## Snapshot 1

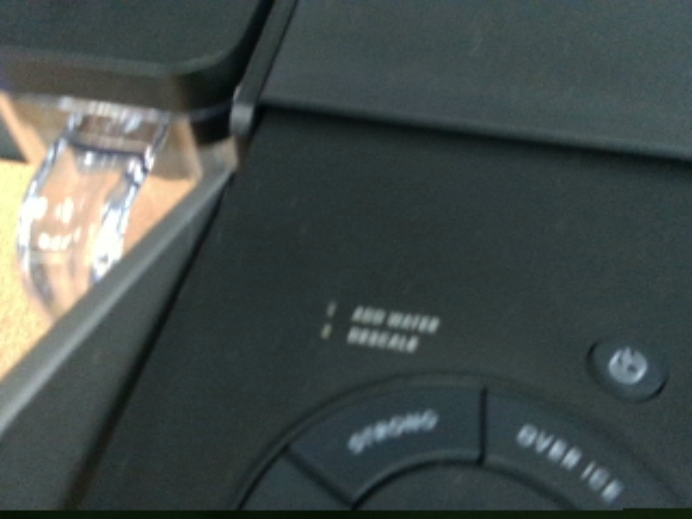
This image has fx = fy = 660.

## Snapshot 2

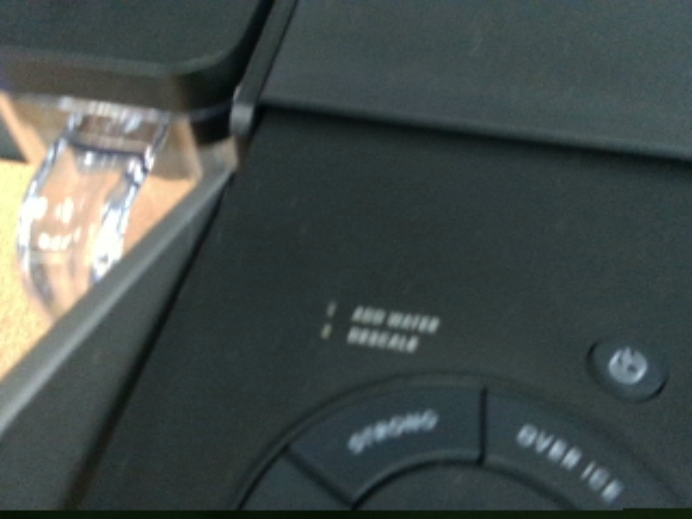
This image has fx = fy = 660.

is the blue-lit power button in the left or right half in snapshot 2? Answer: right
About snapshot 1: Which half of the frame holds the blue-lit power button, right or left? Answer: right
